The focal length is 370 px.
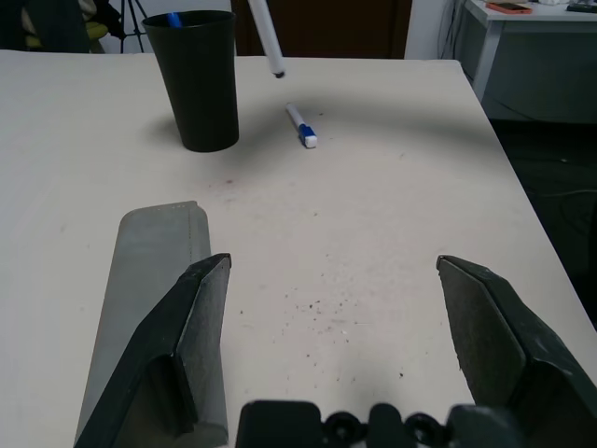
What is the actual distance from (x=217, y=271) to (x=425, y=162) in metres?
0.272

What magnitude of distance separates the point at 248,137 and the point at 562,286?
29.9 centimetres

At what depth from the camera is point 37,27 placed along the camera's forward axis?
4.197 feet

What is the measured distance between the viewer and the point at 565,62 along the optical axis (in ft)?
5.116

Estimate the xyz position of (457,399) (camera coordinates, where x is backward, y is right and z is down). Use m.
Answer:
(-0.164, 0.071, 0.078)

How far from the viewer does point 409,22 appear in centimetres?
180.8

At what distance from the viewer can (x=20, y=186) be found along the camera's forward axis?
1.060ft

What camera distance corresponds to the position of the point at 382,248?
9.64 inches

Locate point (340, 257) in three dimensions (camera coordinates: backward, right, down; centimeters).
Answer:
(-24.0, 2.7, 2.0)

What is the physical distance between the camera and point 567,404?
0.066 metres

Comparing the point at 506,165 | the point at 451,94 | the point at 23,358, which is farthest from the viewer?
the point at 451,94

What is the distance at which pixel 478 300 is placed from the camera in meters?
0.093

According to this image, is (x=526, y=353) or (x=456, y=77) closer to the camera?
(x=526, y=353)

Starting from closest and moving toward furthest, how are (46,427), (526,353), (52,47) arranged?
1. (526,353)
2. (46,427)
3. (52,47)

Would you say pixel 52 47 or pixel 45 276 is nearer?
pixel 45 276

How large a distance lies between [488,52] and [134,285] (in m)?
1.337

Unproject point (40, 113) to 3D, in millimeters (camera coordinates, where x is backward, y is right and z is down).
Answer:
(-461, -332, -145)

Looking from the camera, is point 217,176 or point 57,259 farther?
point 217,176

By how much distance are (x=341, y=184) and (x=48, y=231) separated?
231 millimetres

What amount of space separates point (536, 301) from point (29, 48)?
70.30 inches

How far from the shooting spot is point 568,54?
1.542 meters

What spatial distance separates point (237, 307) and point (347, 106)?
12.47 inches

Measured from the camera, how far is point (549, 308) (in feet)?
0.658
